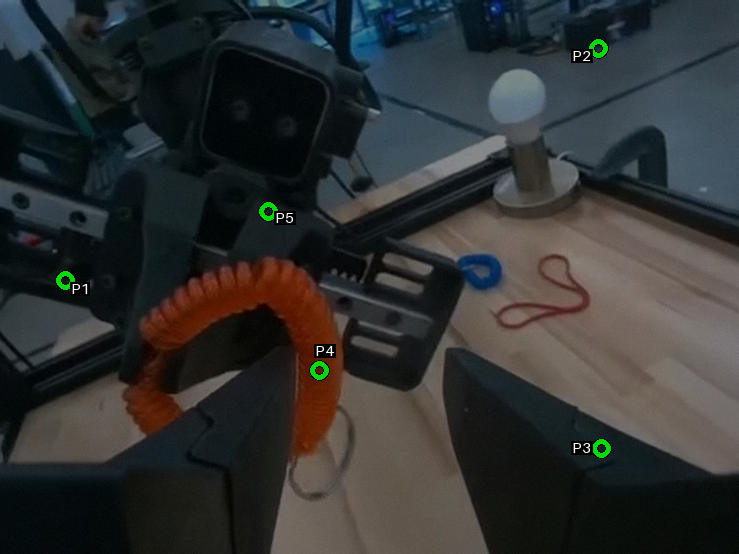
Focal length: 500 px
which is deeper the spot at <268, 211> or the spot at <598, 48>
the spot at <598, 48>
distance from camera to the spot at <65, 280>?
18.3 centimetres
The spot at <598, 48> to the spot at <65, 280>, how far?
445.0 centimetres
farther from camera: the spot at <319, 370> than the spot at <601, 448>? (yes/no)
yes
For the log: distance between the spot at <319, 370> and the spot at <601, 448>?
5.9 centimetres
